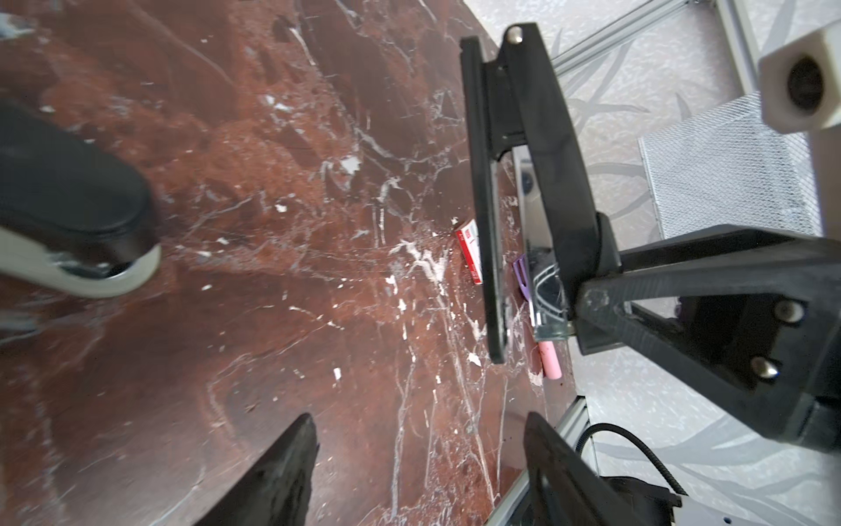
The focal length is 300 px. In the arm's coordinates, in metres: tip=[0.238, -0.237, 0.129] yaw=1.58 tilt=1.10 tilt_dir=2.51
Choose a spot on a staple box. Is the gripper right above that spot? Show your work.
Staple box: pixel (469, 248)
Where the gripper would land: (253, 406)
Offset right in the picture ≈ 0.221 m
Offset up in the picture ≈ 0.151 m
Picture right, in the arm's axes = (cos(yaw), sin(yaw)) = (cos(1.58), sin(1.58)) = (-0.009, 1.000)
Picture up, in the arm's axes = (-sin(yaw), cos(yaw)) = (-1.000, -0.009)
Move = offset right * picture right + offset up * picture up = 0.221 * (-0.009, 1.000) + 0.151 * (-1.000, -0.009) = (-0.153, 0.220) m
Goal = tip + move = (0.238, -0.237) + (-0.153, 0.220) = (0.085, -0.017) m
Length of the move = sqrt((-0.153)^2 + 0.220^2) = 0.268 m
Lined up (within 0.02 m)? 0.268 >= 0.02, so no
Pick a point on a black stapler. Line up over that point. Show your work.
Black stapler: pixel (545, 136)
Where the gripper would land: (253, 406)
Offset right in the picture ≈ 0.037 m
Offset up in the picture ≈ 0.108 m
Picture right, in the arm's axes = (cos(yaw), sin(yaw)) = (cos(1.58), sin(1.58)) = (-0.009, 1.000)
Picture up, in the arm's axes = (-sin(yaw), cos(yaw)) = (-1.000, -0.009)
Move = offset right * picture right + offset up * picture up = 0.037 * (-0.009, 1.000) + 0.108 * (-1.000, -0.009) = (-0.108, 0.036) m
Goal = tip + move = (0.238, -0.237) + (-0.108, 0.036) = (0.130, -0.201) m
Length of the move = sqrt((-0.108)^2 + 0.036^2) = 0.114 m
Lined up already (within 0.02 m)? 0.114 >= 0.02, so no
